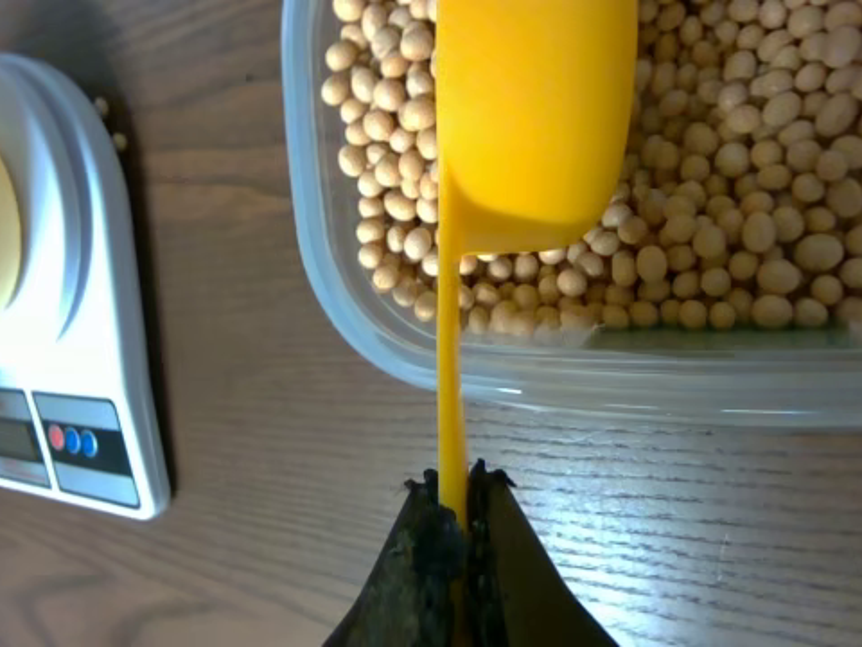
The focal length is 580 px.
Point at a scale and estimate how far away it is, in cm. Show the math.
Location: (49, 360)
Opposite edges: (7, 55), (70, 501)
Size in pixels = sqrt((70 - 7)^2 + (501 - 55)^2) = 450 px
Physical size: about 21.6 cm
Distance = focal length * physical size / size in pixels = 580 * 21.6 / 450 = 27.8 cm
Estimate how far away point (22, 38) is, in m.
0.294
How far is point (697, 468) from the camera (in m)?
0.170
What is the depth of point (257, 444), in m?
0.251
